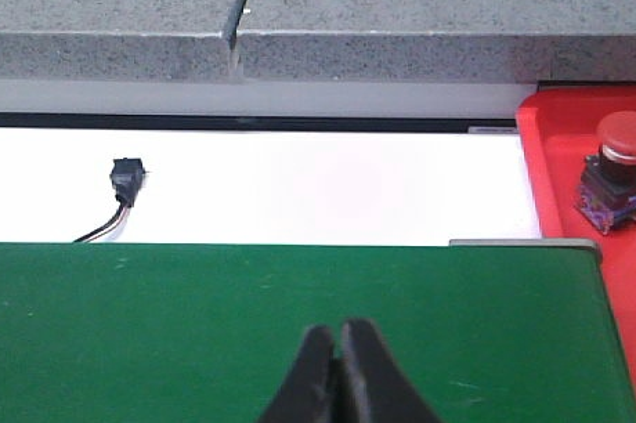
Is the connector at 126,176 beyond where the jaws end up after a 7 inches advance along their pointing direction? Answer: yes
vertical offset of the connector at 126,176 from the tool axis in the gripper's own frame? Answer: 3.5 inches down
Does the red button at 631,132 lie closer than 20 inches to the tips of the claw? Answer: yes
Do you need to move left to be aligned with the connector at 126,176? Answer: yes
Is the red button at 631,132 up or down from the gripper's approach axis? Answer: down
